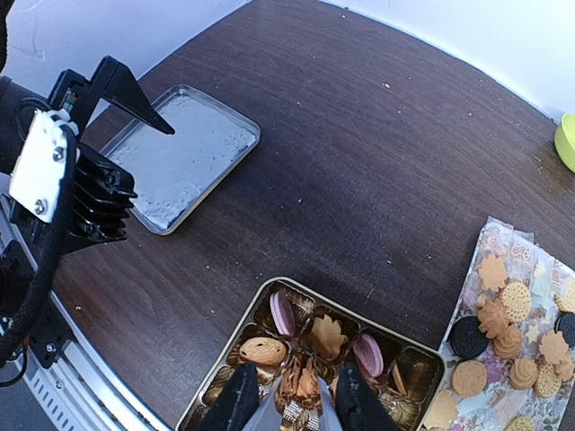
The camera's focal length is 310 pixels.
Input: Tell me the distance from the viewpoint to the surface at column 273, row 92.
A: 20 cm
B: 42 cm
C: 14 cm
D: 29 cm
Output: B
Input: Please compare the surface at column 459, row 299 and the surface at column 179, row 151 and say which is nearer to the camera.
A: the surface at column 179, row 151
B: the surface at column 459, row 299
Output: B
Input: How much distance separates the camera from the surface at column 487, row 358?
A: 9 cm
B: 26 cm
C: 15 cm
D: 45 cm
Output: B
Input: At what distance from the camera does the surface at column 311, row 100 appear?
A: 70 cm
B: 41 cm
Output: B
